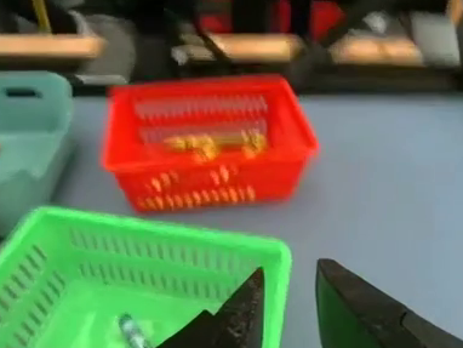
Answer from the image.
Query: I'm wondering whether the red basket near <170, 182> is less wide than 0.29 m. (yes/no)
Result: yes
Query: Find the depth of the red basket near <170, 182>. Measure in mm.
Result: 280
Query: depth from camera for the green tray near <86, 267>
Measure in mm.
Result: 251
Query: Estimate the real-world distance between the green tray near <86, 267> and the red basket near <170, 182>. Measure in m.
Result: 0.08
